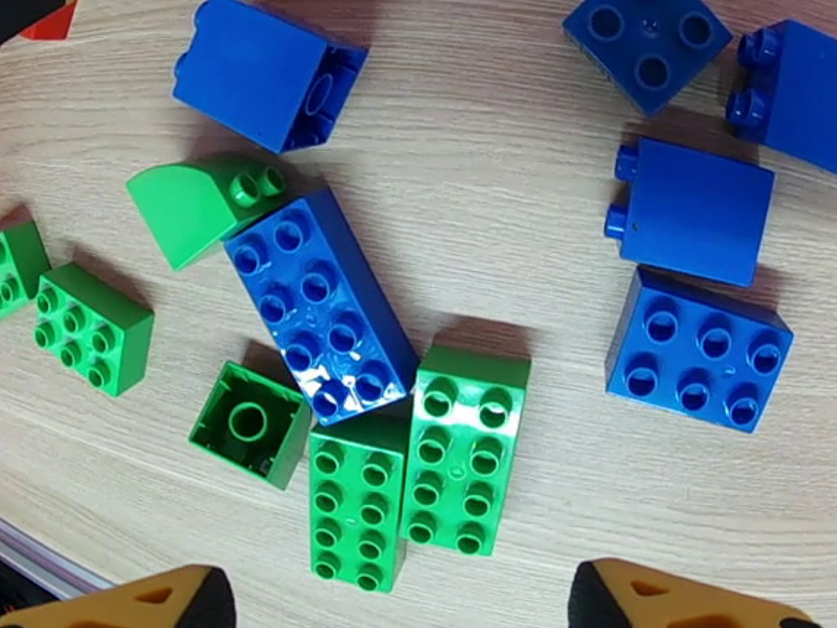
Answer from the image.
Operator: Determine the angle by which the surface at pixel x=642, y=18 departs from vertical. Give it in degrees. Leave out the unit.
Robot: 84
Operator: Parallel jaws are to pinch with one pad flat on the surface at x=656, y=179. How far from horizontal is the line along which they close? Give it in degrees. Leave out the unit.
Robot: 90
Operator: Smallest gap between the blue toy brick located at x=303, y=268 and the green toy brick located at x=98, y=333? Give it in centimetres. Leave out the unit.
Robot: 5.7
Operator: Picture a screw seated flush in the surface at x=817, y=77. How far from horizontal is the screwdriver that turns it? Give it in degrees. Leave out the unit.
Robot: 89
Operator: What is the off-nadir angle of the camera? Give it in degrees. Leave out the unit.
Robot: 24
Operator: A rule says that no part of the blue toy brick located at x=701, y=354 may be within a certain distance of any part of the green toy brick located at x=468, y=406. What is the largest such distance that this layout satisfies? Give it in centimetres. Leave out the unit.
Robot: 2.3
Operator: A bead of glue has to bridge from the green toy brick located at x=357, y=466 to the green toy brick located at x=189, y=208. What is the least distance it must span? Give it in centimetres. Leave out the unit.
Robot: 6.4
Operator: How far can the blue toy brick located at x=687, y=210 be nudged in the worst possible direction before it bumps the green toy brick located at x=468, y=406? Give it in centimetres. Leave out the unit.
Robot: 4.4
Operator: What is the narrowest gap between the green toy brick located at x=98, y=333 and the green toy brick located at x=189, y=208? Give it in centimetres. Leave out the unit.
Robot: 4.7
